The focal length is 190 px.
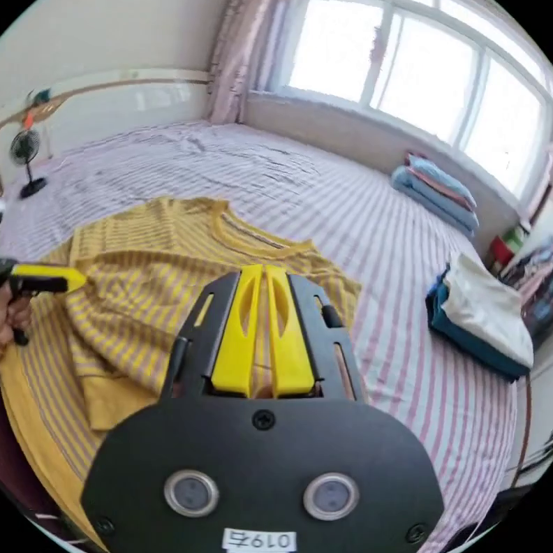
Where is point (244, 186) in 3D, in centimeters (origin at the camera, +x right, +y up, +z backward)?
(-13.2, 36.9, -74.4)

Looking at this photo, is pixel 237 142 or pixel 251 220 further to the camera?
pixel 237 142

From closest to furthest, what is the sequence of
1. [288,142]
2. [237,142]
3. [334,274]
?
[334,274] < [237,142] < [288,142]

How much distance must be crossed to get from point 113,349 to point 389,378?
1.667 ft

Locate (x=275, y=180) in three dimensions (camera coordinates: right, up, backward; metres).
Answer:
(-0.002, 0.441, -0.832)

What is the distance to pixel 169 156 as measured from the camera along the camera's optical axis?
899 millimetres

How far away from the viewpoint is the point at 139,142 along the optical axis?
1071 mm

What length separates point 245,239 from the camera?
509 millimetres

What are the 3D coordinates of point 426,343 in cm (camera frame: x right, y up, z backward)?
(36.7, -16.6, -38.0)

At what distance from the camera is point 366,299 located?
0.447m

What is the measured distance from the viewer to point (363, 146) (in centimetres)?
157.1

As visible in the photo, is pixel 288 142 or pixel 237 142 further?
pixel 288 142

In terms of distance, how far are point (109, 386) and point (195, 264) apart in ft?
0.931

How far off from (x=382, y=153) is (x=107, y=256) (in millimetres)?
2187

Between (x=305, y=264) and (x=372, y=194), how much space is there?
81.5cm

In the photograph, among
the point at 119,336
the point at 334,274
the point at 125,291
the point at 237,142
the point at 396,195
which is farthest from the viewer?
the point at 237,142

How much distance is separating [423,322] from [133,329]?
660 millimetres

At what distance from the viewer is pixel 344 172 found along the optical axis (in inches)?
46.14

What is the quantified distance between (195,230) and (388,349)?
554 millimetres

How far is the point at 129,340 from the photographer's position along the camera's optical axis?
27.0 cm

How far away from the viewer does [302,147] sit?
59.12 inches

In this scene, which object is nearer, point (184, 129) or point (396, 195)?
point (396, 195)

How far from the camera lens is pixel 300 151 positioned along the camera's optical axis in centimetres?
137.5
